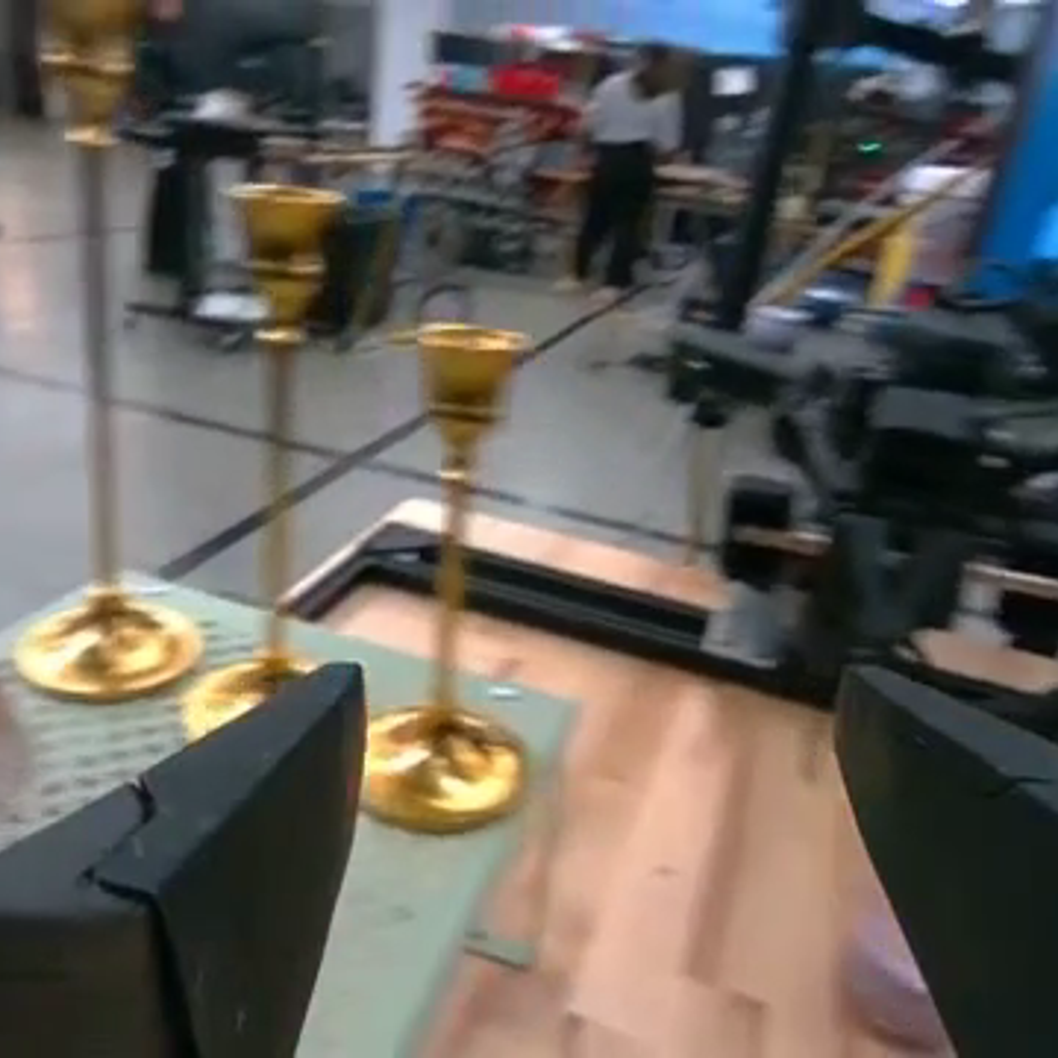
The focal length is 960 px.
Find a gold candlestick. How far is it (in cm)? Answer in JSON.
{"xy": [442, 783], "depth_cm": 32.3}
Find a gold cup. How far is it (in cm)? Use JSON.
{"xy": [286, 210], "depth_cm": 27.8}
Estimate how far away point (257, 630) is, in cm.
41.2
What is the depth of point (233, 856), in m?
0.070
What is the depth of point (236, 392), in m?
3.756
